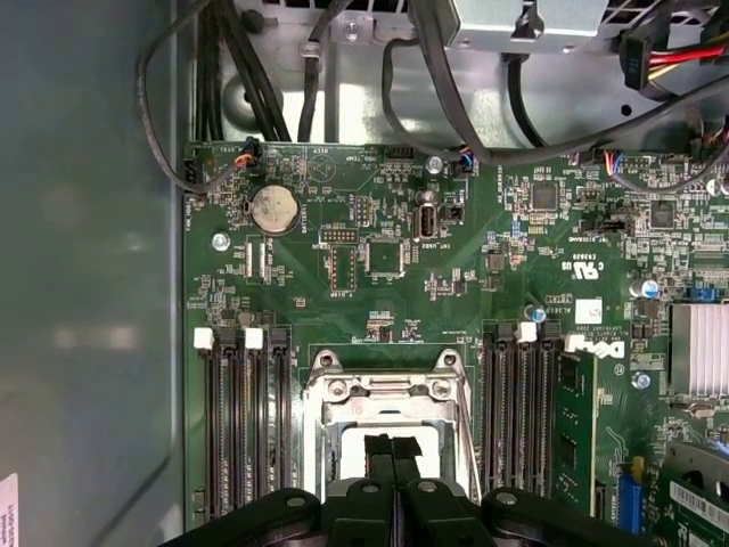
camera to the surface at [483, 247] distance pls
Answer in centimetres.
20.6 cm
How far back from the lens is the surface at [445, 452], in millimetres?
205 mm
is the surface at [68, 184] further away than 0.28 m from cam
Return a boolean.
False
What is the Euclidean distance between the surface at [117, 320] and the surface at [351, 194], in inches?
4.2 in
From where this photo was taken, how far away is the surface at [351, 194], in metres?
0.202 m
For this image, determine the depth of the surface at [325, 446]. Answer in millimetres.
201 mm
